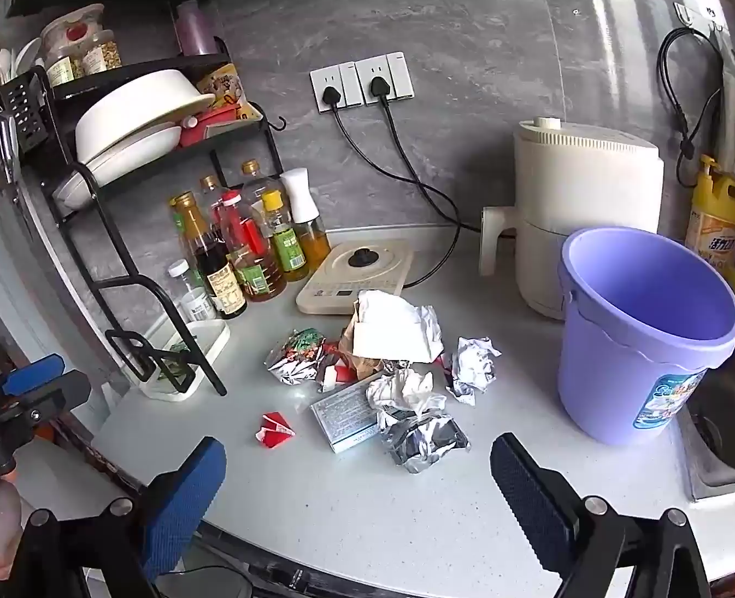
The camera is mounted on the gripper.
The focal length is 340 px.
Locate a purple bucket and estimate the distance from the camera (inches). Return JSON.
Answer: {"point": [641, 338], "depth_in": 7}
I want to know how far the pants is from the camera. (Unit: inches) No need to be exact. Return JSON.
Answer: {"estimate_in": null}
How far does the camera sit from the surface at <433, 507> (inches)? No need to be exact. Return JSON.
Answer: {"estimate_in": 10}
